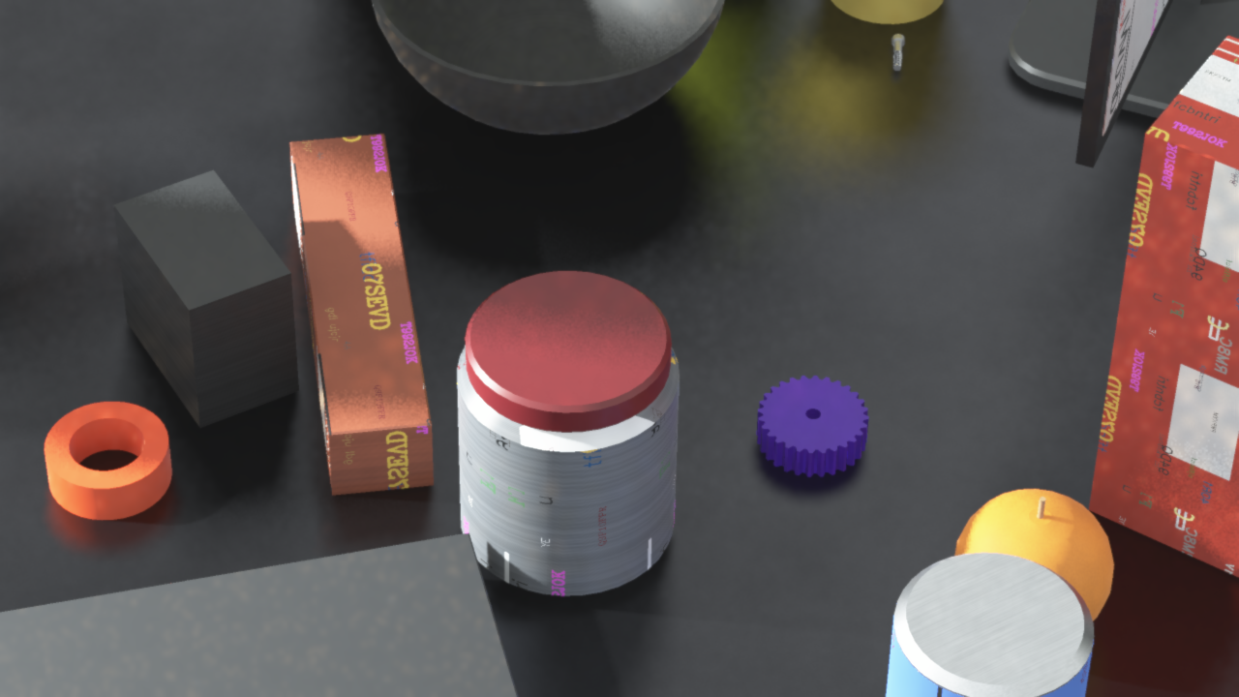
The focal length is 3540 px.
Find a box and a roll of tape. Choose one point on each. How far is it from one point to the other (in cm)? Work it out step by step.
Box: at (361, 317), depth ≈ 152.9 cm
Roll of tape: at (115, 485), depth ≈ 147.9 cm
Difference in the image plane ≈ 12.2 cm
Depth difference = 152.9 - 147.9 = 5.0 cm
Total distance = sqrt(difference in the image plane^2 + depth difference^2) = sqrt(12.2^2 + 5.0^2) = 13.2 cm
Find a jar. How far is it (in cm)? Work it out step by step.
Pixel: (568, 433)
Opposite edges: (568, 271), (568, 594)
Size in the image = 594 - 271 = 323 px
Actual size ≈ 13.3 cm
Depth = focal length * actual size / size in the image = 3540 * 13.3 / 323 = 145.8 cm
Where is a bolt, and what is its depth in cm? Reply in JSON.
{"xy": [897, 50], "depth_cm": 172.0}
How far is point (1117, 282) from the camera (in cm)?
160.7
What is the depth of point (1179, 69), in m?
1.704
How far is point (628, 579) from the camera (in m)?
1.460
